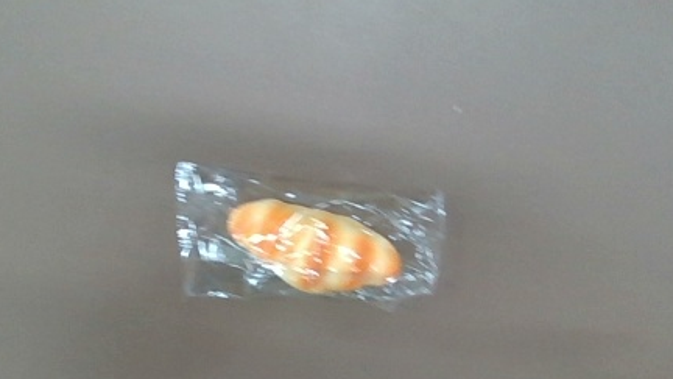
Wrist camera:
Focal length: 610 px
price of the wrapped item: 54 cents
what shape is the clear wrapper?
roughly rectangular
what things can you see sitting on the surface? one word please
croissant
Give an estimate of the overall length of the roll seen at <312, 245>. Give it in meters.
Approximately 0.131m.
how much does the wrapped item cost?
it costs 54 cents.
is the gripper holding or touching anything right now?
nothing that i can see
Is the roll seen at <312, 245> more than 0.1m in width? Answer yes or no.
No
